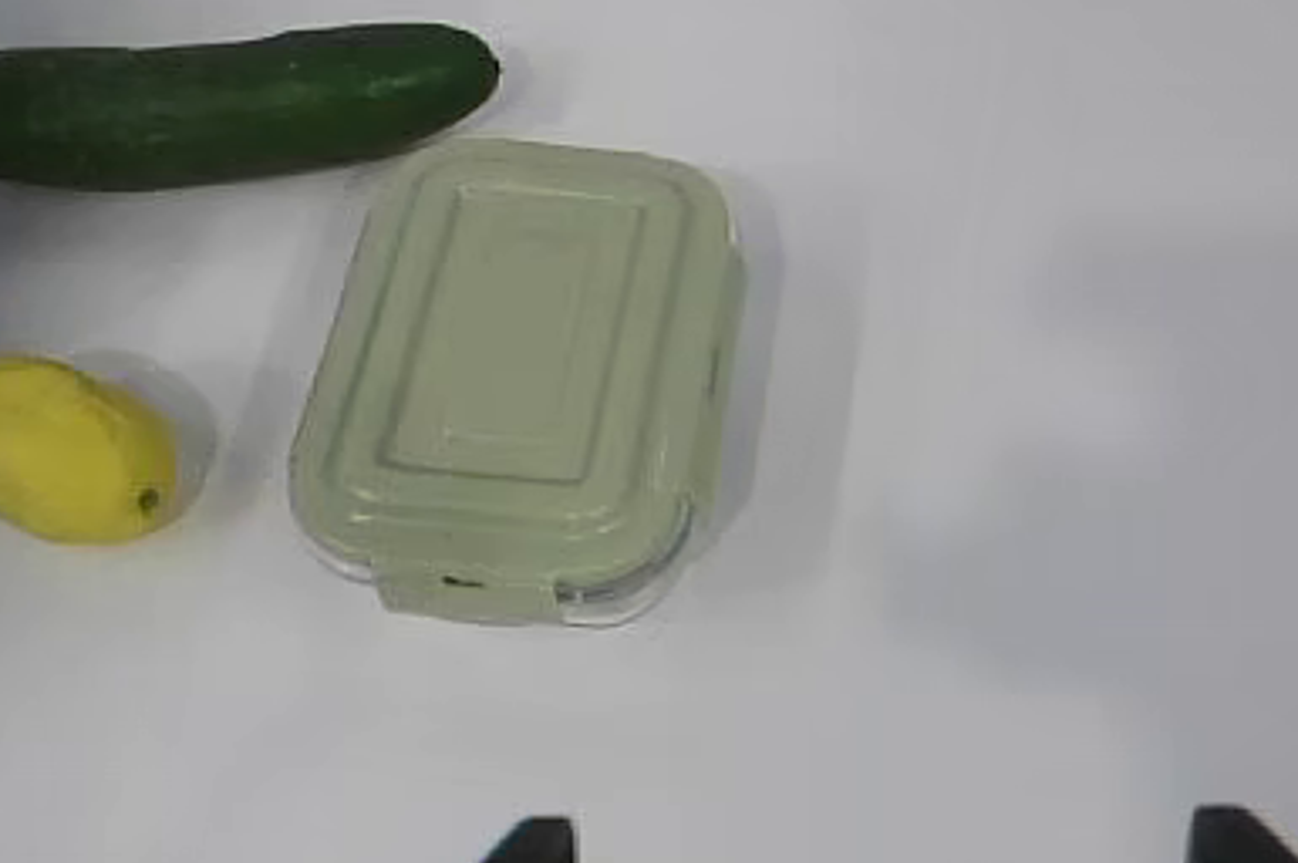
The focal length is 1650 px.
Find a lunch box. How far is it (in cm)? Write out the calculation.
Position in the image: (520, 372)
Edge pixels: (324, 356), (725, 411)
Size in pixels = √((725 - 324)² + (411 - 356)²) = 405 px
Actual size ≈ 10.7 cm
Distance = focal length · actual size / size in pixels = 1650 · 10.7 / 405 = 43.6 cm
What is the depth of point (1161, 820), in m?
0.445
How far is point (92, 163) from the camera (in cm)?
51.3
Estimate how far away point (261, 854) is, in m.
0.436
